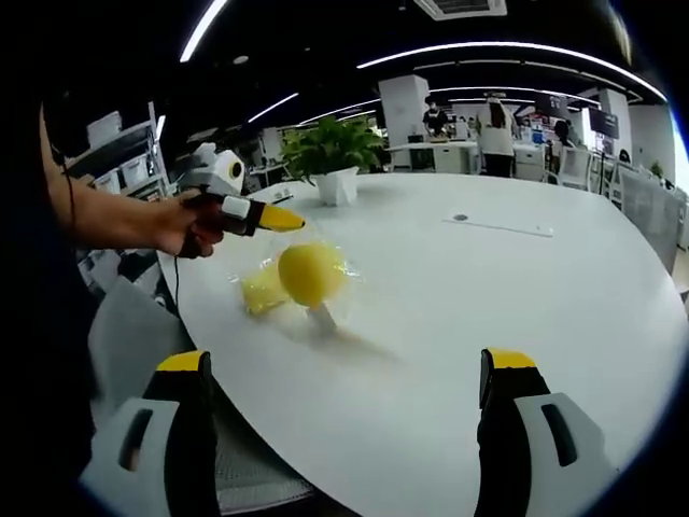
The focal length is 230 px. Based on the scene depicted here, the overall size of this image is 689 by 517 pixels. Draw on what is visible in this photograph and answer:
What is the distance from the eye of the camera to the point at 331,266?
10.03 inches

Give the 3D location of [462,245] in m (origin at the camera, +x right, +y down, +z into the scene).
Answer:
(0.236, -0.019, 0.420)

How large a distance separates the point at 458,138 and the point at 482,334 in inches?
215.03

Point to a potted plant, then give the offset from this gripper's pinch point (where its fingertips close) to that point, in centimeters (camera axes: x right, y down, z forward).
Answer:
[337,151], offset (-4.0, -38.6, 54.9)

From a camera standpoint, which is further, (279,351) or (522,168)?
(522,168)

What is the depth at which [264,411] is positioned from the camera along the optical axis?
20.0 cm

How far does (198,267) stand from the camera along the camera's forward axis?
605 mm

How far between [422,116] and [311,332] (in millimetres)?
5556

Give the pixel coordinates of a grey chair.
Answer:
(129, 323)

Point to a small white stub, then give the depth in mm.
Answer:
(321, 316), 297 mm

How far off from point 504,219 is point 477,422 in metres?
0.505

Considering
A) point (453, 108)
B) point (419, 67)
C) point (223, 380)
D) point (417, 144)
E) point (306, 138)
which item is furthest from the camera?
point (453, 108)

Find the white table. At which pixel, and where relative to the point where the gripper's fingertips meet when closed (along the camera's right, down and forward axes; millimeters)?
(506, 280), offset (247, -13, 171)

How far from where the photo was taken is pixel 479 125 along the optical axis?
1955 millimetres

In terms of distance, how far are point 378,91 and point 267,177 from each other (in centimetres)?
375.9

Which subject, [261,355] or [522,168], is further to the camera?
[522,168]

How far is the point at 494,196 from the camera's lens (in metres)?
0.629

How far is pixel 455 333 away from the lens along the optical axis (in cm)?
24.8

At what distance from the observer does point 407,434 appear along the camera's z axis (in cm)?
15.6

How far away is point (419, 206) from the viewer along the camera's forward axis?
0.659 metres

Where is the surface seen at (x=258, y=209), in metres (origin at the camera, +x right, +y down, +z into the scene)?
(-0.101, -0.052, 0.246)

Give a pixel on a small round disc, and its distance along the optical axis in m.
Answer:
[462,218], 0.528 m
